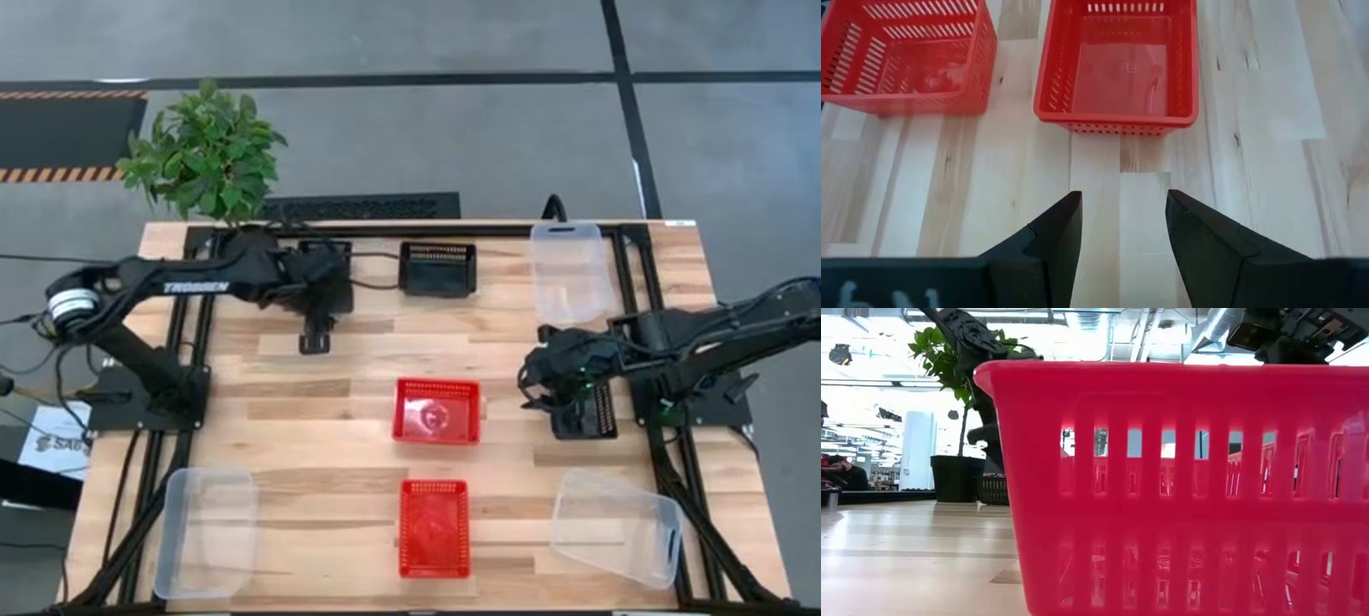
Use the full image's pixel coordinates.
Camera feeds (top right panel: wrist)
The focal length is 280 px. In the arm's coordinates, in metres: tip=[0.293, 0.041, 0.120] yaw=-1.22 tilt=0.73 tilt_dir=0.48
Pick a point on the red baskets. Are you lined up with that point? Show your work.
Red baskets: pixel (906, 51)
Where the gripper would land, going straight down: (1128, 235)
Gap right in the picture ≈ -0.232 m
Gap up in the picture ≈ 0.195 m
Picture right, in the arm's axes = (cos(yaw), sin(yaw)) = (cos(-1.22), sin(-1.22)) = (0.344, -0.939)
Picture up, in the arm's axes = (-sin(yaw), cos(yaw)) = (0.939, 0.344)
Move = gap right × picture right + gap up × picture up = -0.232 × (0.344, -0.939) + 0.195 × (0.939, 0.344) = (0.103, 0.285) m
New position = tip + move = (0.293, 0.041) + (0.103, 0.285) = (0.396, 0.326) m
Distance to move = √(0.103² + 0.285²) = 0.303 m
Lined up (within 0.02 m)? 0.303 ≥ 0.02, so no
